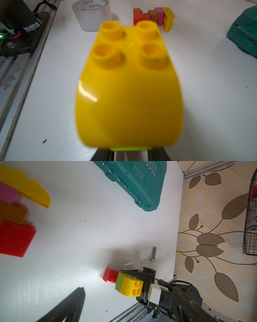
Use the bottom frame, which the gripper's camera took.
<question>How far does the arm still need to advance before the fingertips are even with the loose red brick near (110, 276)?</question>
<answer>~11.6 cm</answer>
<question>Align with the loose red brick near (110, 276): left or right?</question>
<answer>left</answer>
